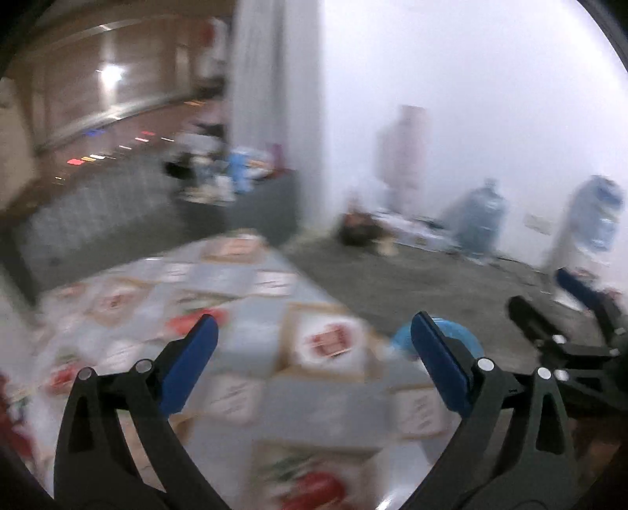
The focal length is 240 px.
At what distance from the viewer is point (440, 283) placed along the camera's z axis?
1081mm

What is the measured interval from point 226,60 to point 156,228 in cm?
149.2

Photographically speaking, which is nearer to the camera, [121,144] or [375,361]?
[375,361]

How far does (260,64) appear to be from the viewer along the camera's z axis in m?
1.062

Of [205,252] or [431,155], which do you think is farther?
[431,155]

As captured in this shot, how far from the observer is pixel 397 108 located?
53.08 inches

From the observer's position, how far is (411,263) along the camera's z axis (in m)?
1.233

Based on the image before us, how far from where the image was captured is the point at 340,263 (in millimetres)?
1264

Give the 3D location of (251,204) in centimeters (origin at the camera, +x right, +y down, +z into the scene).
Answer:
(-29.4, -20.4, 105.7)

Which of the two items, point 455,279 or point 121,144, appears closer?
point 455,279

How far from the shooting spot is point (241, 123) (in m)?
1.226

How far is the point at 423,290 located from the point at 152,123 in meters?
2.500

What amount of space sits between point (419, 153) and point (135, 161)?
7.626 feet

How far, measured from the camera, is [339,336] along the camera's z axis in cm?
31.3

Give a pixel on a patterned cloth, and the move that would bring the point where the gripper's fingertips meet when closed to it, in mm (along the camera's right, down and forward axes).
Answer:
[251, 345], offset (-87, 96, 170)

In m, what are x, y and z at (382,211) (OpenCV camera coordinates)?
(0.438, -0.249, 1.518)

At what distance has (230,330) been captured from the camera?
0.322 metres

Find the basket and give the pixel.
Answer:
[463,340]
